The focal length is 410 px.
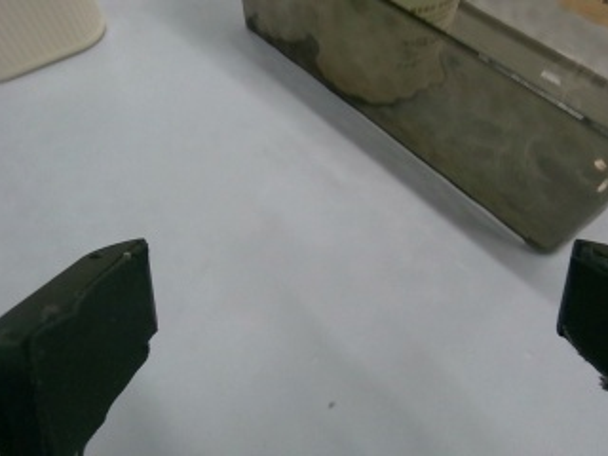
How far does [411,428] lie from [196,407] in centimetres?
8.8

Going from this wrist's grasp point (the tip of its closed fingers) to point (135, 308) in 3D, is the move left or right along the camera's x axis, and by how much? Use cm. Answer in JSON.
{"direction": "left", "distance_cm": 4.5}

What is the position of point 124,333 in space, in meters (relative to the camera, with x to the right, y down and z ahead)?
(-0.032, 0.019, 0.076)

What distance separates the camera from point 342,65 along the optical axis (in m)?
0.24

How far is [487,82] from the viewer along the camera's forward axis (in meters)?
0.17

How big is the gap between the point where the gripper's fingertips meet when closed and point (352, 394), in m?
0.09

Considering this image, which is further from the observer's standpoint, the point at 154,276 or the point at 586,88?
the point at 586,88

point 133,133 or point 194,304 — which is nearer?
point 194,304

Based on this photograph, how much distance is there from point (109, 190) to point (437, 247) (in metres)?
0.18

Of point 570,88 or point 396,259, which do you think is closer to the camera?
point 396,259

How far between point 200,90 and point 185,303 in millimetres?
146

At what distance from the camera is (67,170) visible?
23.8cm

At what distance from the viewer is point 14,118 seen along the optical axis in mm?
260

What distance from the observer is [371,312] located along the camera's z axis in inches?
7.48

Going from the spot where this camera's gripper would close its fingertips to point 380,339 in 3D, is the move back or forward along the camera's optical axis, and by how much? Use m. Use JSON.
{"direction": "forward", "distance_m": 0.071}

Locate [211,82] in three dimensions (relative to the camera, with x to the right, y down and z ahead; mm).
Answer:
(-60, -95, 273)

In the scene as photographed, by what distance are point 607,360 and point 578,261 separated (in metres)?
0.02

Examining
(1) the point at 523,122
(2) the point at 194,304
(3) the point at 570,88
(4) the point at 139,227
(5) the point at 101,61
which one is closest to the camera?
(1) the point at 523,122

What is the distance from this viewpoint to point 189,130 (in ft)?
0.82

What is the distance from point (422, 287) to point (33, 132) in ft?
0.80

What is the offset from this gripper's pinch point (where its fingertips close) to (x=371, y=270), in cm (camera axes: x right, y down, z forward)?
(2.0, 1.4, 8.9)

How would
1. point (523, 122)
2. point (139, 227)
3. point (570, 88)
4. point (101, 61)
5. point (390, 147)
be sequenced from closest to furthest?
point (523, 122) → point (139, 227) → point (390, 147) → point (570, 88) → point (101, 61)

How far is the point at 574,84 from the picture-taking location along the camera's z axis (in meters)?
0.26

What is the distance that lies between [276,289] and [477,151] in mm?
116

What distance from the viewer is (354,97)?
0.25 m

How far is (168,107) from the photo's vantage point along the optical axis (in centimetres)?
26.2

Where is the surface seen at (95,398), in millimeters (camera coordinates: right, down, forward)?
(-34, 28, 68)
